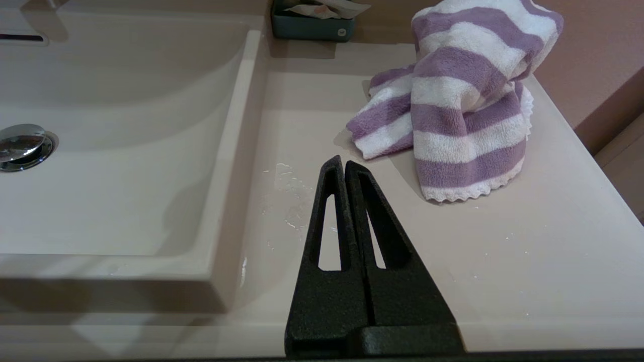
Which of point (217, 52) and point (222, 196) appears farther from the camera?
point (217, 52)

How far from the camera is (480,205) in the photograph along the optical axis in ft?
0.991

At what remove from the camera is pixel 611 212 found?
300mm

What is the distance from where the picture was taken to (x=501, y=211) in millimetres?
299

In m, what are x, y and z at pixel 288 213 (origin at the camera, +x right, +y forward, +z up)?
(-0.031, 0.289, -0.028)

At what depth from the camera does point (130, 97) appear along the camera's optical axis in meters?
0.409

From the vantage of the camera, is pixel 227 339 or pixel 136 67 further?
pixel 136 67

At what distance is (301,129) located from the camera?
356mm

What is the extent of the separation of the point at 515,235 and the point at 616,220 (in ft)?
0.333

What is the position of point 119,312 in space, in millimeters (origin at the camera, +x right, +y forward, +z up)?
(-147, 232, -94)

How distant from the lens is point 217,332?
0.742ft

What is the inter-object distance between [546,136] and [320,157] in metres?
0.258

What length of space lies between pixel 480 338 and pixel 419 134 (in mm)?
175

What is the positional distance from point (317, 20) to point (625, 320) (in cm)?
43.3

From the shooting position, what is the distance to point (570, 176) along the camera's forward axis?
327mm

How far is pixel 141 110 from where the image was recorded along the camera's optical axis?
1.344ft

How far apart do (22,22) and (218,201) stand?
364 mm

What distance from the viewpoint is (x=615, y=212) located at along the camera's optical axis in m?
0.301

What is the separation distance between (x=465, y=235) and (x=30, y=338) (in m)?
0.335

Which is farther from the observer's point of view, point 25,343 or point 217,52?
point 217,52

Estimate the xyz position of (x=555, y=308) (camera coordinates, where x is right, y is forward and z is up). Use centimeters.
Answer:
(17.6, 24.4, -9.6)
